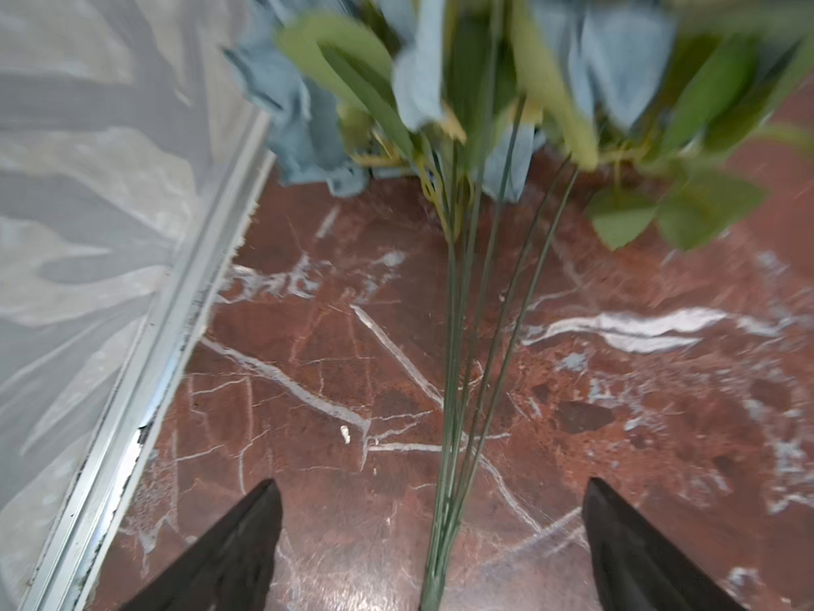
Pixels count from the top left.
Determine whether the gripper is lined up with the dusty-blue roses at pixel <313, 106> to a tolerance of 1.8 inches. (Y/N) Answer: N
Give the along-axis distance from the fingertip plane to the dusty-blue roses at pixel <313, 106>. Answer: I'd say 3.9 inches.
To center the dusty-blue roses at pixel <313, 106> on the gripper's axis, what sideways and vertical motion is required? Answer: The gripper should go 1.8 inches to the left and 3.7 inches up.
